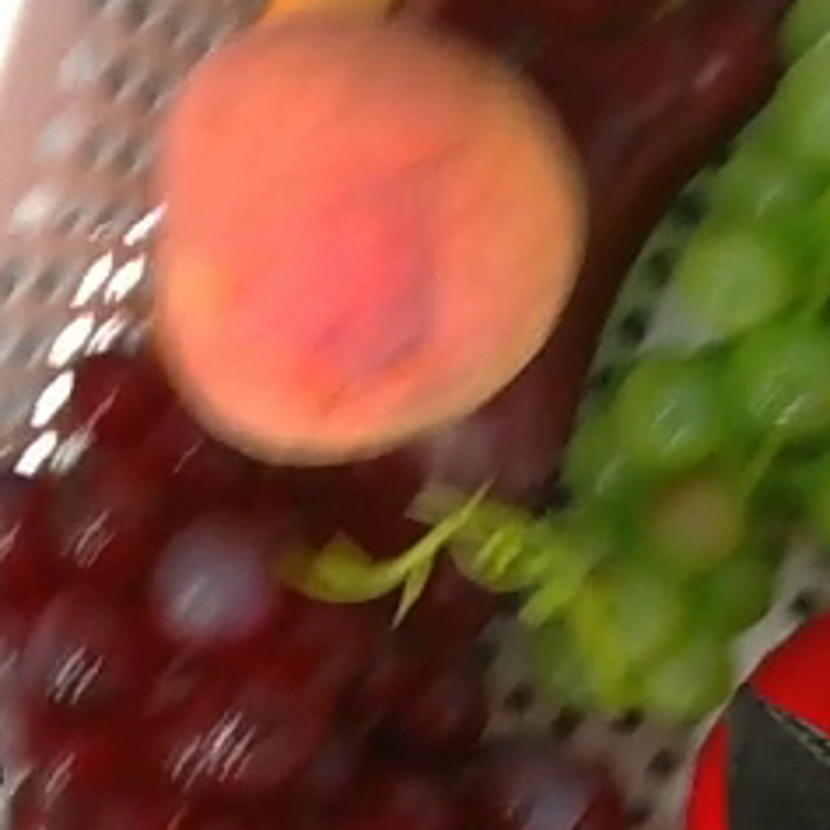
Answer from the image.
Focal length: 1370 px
1. What's the range from the camera to the peach-coloured round fruit seen at (x=372, y=208)?
A. 8.1 cm
B. 3.8 cm
C. 17.5 cm
C
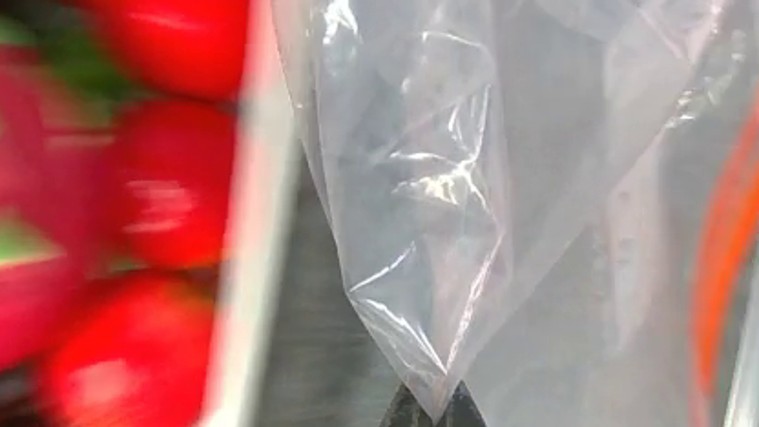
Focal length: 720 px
2. What's the range from the camera to the red round fruit seen at (x=174, y=145)?
A. 14.4 cm
B. 30.7 cm
B
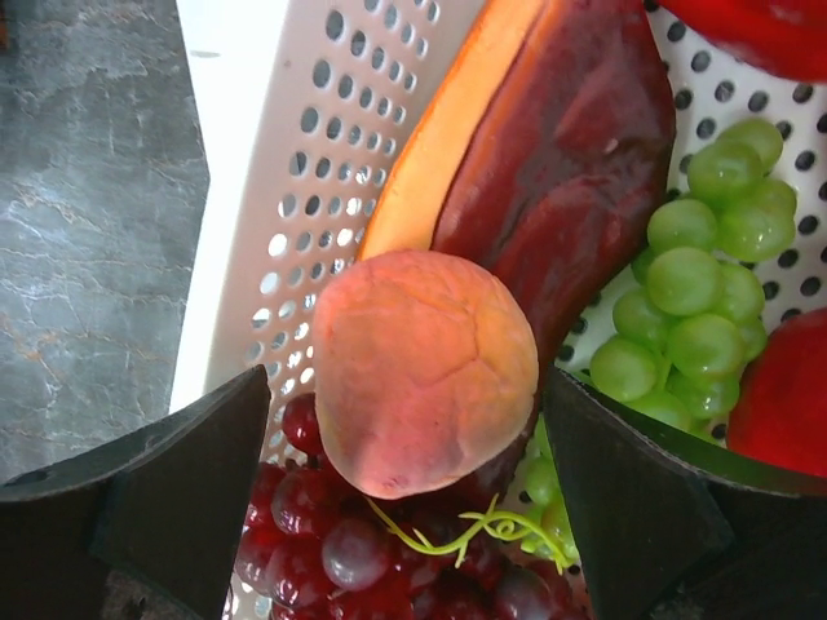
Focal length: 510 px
3. What's the range from the camera to the peach-coloured round fruit?
A. 44.3 cm
B. 11.4 cm
C. 28.2 cm
D. 17.9 cm
B
